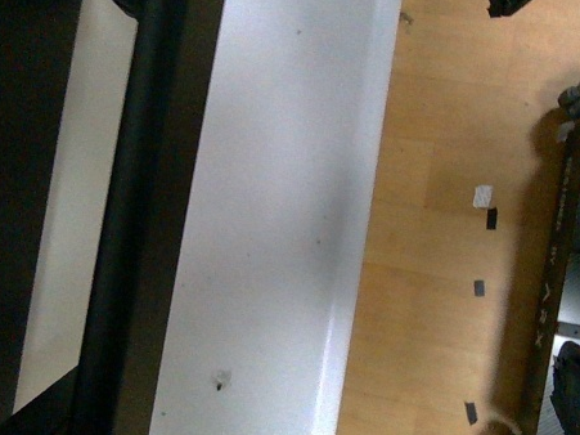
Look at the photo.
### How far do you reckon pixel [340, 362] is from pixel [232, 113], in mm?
125 mm

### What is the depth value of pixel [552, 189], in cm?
90.5 cm

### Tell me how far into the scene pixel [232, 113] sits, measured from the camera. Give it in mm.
242 mm

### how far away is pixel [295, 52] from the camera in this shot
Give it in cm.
23.6 cm

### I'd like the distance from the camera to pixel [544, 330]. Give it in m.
0.830 m

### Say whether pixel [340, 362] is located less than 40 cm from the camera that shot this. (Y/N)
Y

